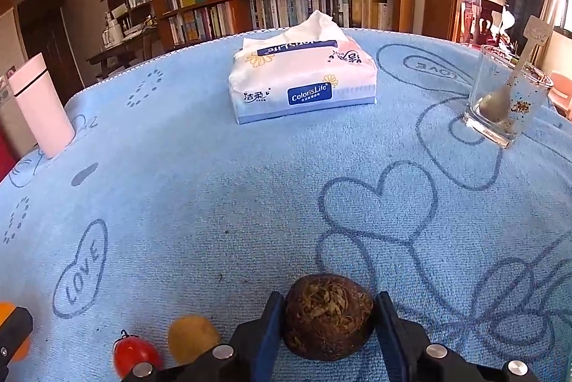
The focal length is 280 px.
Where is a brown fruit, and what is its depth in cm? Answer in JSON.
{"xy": [328, 323], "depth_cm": 10.2}
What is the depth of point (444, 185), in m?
0.169
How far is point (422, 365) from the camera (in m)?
0.071
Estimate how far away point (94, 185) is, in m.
0.186
